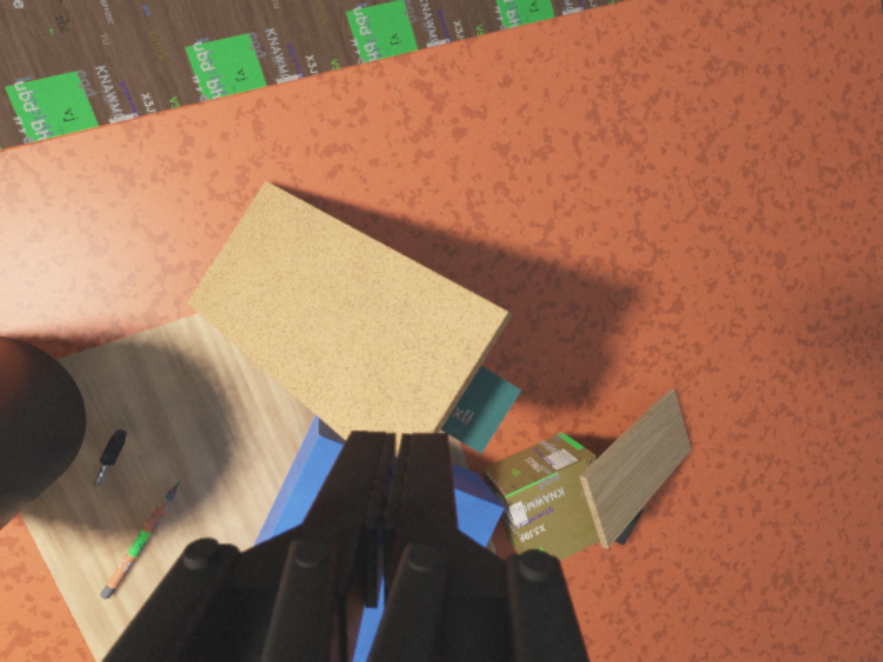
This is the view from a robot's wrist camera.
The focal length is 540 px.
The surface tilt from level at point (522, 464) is 90 deg.
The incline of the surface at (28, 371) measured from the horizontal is 88 deg.
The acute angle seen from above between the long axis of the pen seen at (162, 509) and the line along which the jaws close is 58 deg.
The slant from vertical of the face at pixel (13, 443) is 1 deg.
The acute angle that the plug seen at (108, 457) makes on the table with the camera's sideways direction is 63 deg.
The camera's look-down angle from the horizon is 75 deg.
